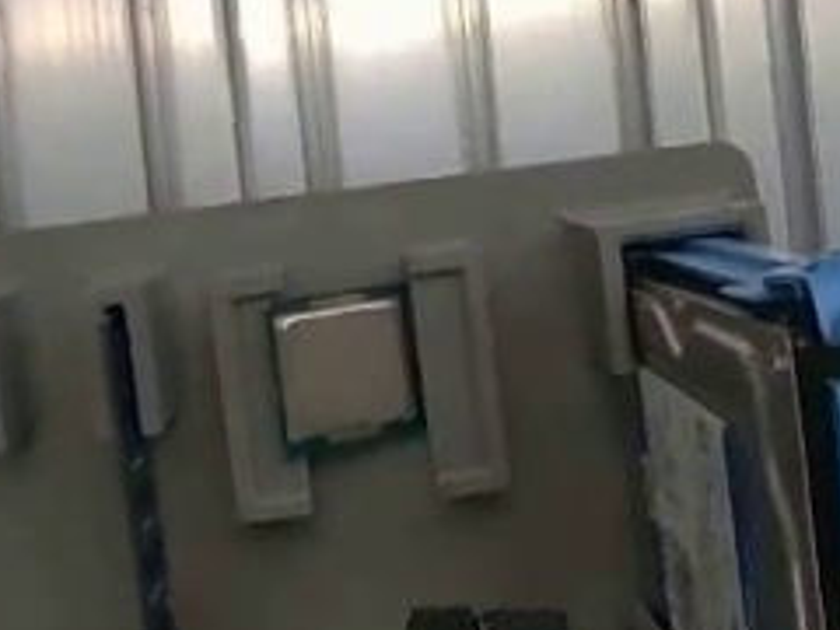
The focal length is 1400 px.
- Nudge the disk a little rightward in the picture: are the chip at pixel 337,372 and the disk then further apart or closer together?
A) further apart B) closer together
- A
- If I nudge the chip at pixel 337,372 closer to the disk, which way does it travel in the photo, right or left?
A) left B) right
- B
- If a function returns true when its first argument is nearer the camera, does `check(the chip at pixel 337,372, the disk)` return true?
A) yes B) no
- B
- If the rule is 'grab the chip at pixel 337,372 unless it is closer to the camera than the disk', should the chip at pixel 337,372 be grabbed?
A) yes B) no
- A
